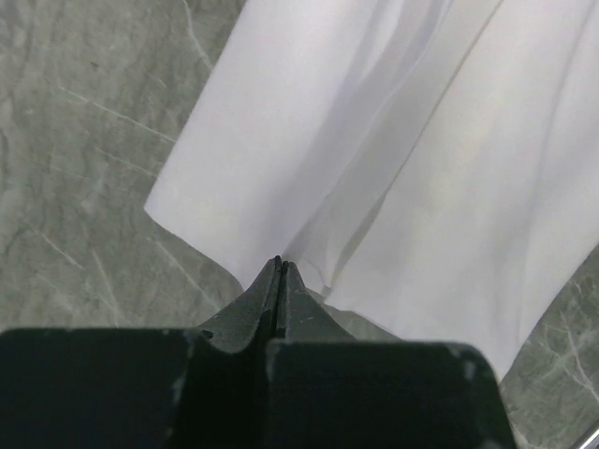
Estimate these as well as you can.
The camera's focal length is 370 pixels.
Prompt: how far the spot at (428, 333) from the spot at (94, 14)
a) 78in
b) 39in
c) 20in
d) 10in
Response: d

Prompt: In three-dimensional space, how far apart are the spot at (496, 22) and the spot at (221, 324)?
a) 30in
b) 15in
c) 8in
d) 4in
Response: c

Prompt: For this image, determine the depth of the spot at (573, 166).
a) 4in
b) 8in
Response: b

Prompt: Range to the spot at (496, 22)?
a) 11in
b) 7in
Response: b

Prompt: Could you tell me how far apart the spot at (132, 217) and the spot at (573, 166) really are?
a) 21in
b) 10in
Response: b

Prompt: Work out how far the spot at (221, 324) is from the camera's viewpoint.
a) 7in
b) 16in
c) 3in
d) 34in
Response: c

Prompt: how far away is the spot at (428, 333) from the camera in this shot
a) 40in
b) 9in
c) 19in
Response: b

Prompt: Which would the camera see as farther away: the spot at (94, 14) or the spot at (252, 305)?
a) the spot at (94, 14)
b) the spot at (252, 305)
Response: a

